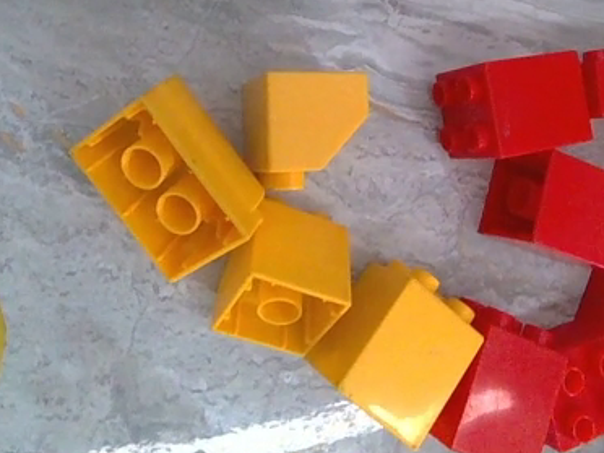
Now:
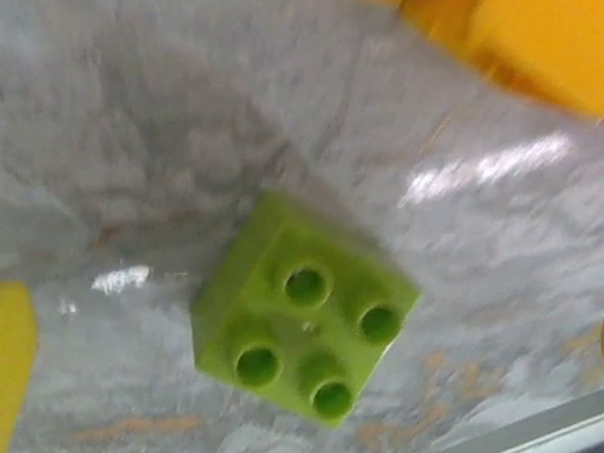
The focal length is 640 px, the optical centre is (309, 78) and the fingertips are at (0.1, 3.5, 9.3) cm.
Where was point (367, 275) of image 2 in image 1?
out of view
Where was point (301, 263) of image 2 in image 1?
out of view
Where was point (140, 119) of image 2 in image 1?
[131, 423]
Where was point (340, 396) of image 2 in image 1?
out of view
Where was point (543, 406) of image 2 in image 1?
out of view
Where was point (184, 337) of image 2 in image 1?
out of view
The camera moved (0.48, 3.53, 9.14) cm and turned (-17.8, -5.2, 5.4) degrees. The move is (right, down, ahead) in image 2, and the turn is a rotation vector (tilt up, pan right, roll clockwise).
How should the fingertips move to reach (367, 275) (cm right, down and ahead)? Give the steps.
Same point in image 1: out of view, so can't triangulate
Estimated depth: about 11.8 cm
Right of the camera = (x - centre x) * depth / focal length = (367 - 309) * 11.8 / 640 = 1.1 cm
Down from the camera = (y - centre y) * depth / focal length = (275 - 78) * 11.8 / 640 = 3.6 cm
Offset = (right, down, depth) - fingertips = (1.1, 3.6, 11.8) - (0.1, 3.5, 9.3) = (1.0, 0.1, 2.5) cm
Between the fingers? no
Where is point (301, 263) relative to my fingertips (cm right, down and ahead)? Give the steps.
Same point in image 1: out of view, so can't triangulate
Estimated depth: about 11.1 cm
Right of the camera = (x - centre x) * depth / focal length = (301 - 309) * 11.1 / 640 = -0.1 cm
Down from the camera = (y - centre y) * depth / focal length = (263 - 78) * 11.1 / 640 = 3.2 cm
Offset = (right, down, depth) - fingertips = (-0.1, 3.2, 11.1) - (0.1, 3.5, 9.3) = (-0.2, -0.3, 1.8) cm
Between the fingers? no
